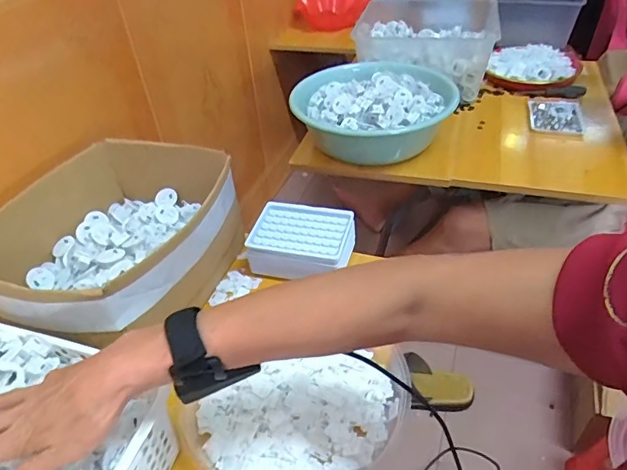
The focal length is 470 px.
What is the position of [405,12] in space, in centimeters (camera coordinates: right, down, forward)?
(22.4, -54.5, 116.4)

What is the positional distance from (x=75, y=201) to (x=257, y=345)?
0.50 metres

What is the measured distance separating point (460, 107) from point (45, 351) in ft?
2.93

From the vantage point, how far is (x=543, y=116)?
37.98 inches

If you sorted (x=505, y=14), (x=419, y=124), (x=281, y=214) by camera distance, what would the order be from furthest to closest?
(x=505, y=14), (x=419, y=124), (x=281, y=214)

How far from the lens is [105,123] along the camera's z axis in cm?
84.7

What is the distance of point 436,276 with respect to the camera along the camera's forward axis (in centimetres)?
30.6

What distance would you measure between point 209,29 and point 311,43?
0.32 meters

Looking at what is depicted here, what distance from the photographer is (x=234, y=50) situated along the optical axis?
1.21 meters

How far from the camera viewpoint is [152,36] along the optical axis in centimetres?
103.0

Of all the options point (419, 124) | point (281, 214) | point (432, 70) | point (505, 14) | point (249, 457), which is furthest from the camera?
point (505, 14)

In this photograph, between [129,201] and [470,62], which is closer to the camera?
[129,201]

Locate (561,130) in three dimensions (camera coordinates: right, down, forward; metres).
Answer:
(0.478, -0.201, 0.909)

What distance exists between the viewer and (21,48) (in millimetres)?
694

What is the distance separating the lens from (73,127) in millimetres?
796

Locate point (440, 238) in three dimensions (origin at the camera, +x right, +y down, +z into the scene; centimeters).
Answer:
(26.6, 0.7, 98.7)

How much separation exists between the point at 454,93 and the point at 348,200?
69.4 centimetres

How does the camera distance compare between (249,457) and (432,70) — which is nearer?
(249,457)

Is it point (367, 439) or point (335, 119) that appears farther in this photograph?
point (335, 119)

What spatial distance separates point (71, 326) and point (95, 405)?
0.19 metres

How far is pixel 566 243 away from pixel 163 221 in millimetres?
723

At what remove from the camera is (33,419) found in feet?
1.07

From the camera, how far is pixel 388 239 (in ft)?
5.11
